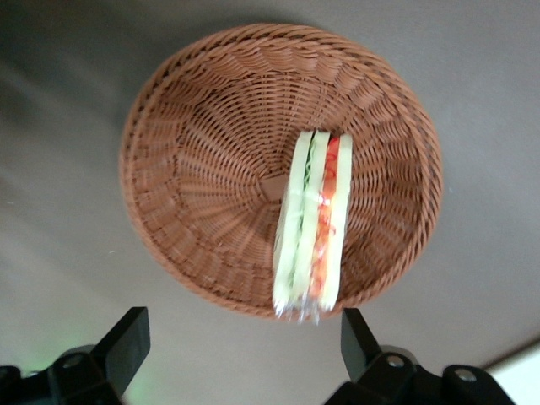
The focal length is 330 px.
- Is the sandwich at <313, 228> left or right of the robot hand?
= right
- By how much, and which way, is the basket at <202, 169> off to the side of the gripper (cm)? Roughly is fine.
= left: 6
- Please report the distance between the lens and the sandwich at <313, 228>. In cm, please. Roughly is fine.
= 26
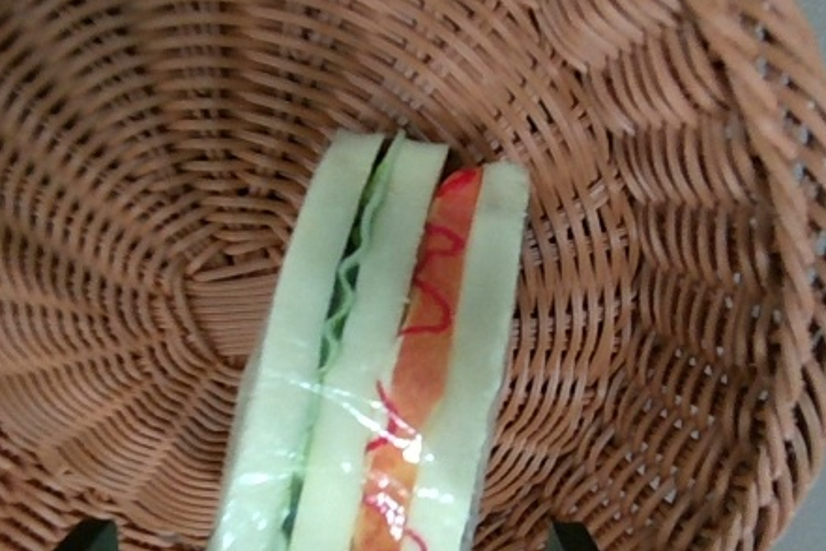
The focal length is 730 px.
- Is the basket at <51, 195> left or right of the robot hand?
= left
- Please report the distance between the lens and the sandwich at <371, 458>. In cm, please. Roughly is fine.
= 15
